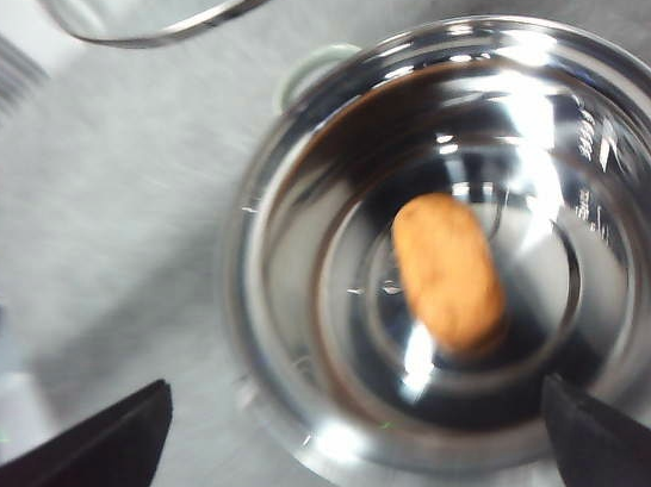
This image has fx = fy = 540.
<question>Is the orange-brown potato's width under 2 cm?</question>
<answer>nope</answer>
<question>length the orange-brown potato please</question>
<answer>9.3 cm or so.</answer>
